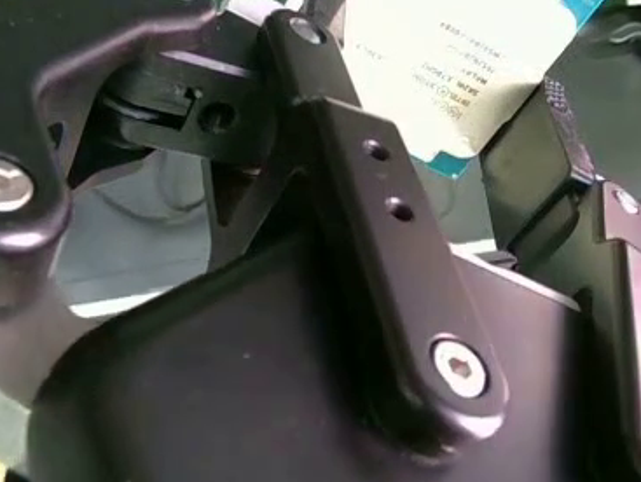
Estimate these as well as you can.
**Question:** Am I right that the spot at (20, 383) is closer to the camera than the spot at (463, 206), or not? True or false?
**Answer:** True

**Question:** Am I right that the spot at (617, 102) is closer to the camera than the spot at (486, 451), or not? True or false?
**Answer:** False

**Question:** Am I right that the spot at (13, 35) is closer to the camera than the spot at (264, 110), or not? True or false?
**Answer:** True

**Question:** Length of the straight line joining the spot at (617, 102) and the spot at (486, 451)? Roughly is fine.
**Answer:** About 10 in, straight-line.

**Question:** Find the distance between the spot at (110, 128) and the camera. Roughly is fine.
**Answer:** Estimated at 4 in.

